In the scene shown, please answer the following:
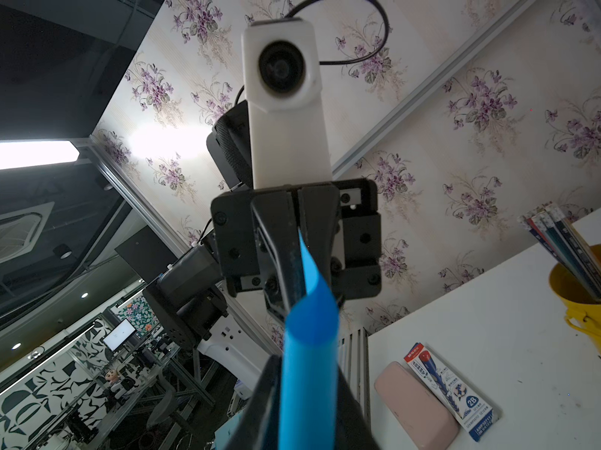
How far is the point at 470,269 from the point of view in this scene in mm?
636

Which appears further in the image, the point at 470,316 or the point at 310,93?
the point at 470,316

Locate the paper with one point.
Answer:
[309,351]

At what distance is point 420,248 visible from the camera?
0.65m

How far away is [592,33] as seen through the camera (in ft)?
1.52

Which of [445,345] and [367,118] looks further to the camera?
[367,118]

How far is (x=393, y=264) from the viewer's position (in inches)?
26.59

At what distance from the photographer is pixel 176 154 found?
707mm

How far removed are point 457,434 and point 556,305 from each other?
0.25 meters

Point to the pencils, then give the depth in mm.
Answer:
(565,249), 313 mm

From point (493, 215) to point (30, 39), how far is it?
2.94 m

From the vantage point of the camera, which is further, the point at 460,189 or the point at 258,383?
the point at 460,189

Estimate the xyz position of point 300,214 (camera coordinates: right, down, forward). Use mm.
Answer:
(0, -5, 120)

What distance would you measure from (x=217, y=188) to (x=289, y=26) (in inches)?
25.19

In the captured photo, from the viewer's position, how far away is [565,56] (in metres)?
0.48

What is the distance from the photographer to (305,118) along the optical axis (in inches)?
5.33

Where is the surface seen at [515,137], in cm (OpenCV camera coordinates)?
(45.2, -17.3, 53.8)

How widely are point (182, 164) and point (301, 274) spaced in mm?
725

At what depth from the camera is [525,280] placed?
493 mm
